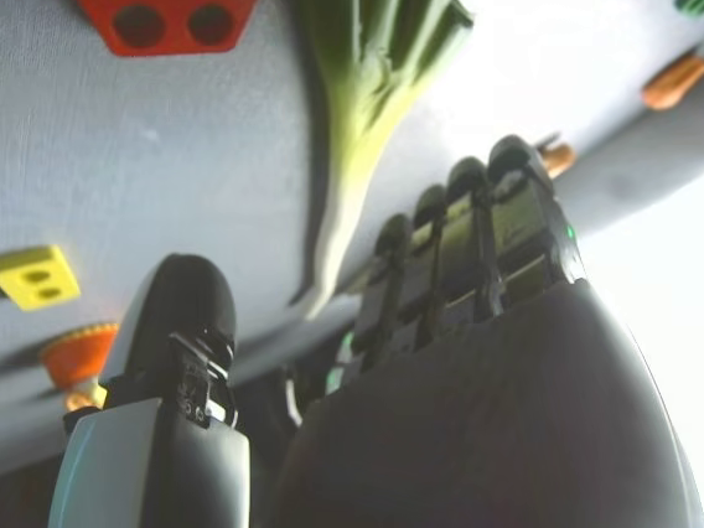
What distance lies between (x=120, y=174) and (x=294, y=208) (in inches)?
4.18

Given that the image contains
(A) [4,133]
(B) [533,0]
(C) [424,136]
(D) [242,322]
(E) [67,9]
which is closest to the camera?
(E) [67,9]

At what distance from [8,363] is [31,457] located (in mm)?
425

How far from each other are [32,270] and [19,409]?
0.272m

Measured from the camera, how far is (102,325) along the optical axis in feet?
0.918

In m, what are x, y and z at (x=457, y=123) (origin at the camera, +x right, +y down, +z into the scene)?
(0.066, -0.087, 0.248)

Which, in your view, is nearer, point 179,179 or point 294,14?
point 294,14

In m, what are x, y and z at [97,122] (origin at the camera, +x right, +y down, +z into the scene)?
(-0.082, -0.046, 0.136)

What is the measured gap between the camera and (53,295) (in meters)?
0.204

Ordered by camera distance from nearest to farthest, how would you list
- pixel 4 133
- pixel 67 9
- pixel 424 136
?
pixel 67 9
pixel 4 133
pixel 424 136

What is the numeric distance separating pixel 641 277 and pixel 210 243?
1.673 feet

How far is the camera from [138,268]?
0.234m

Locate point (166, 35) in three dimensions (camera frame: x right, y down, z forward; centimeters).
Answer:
(-4.9, -6.1, 11.2)

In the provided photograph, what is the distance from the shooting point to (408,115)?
21.5 centimetres

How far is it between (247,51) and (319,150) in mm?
74

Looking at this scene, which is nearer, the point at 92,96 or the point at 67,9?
the point at 67,9

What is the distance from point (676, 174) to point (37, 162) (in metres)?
0.525

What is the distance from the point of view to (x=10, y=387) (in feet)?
1.009

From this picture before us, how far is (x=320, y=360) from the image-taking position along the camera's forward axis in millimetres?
919

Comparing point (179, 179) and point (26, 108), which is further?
point (179, 179)

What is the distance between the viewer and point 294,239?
0.980 ft

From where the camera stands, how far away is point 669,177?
0.412 meters

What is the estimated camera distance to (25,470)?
598 mm
